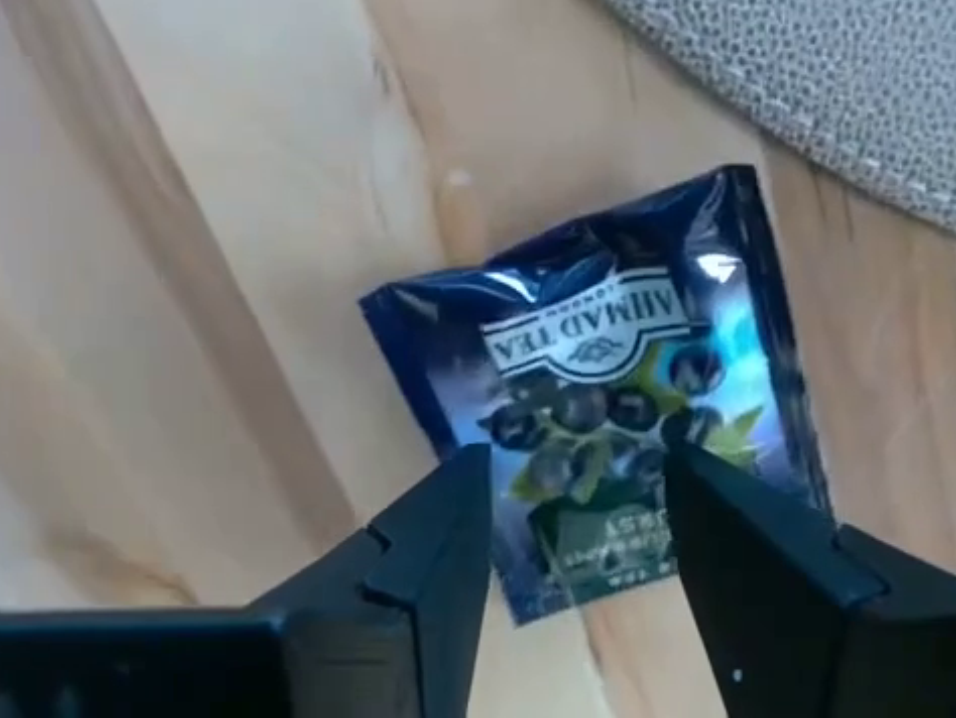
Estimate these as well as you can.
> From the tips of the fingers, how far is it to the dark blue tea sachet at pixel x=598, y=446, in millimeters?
about 4 millimeters
